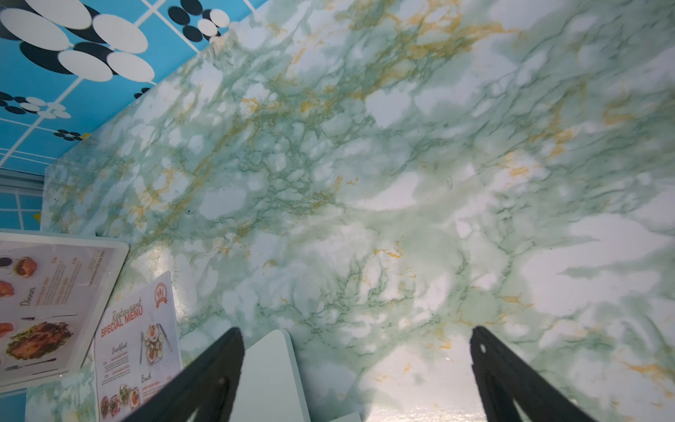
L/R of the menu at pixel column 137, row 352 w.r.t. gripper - left
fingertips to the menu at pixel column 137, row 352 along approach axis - 5.7 inches
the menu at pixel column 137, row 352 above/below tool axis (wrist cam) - 9.0 inches down
